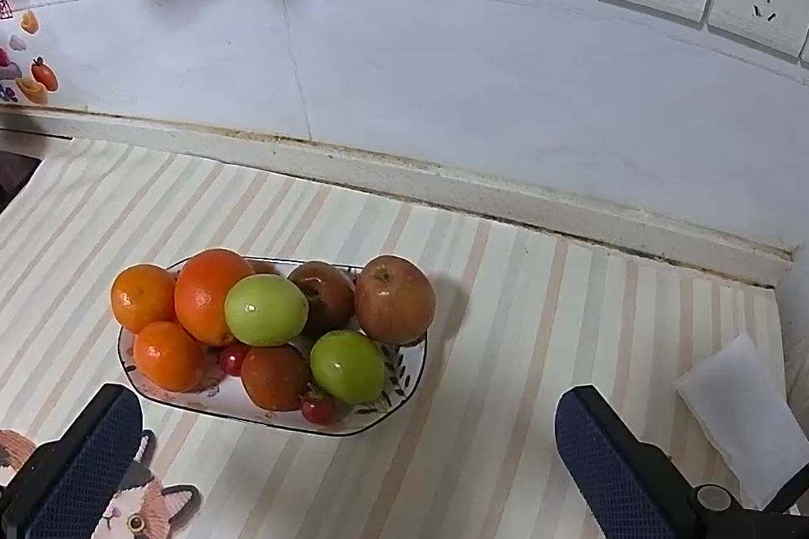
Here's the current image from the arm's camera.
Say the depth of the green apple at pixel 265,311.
~35.9 centimeters
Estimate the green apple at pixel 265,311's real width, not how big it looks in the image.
~6.1 centimeters
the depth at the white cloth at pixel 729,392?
~34.0 centimeters
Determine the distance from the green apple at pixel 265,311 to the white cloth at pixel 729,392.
~40.4 centimeters
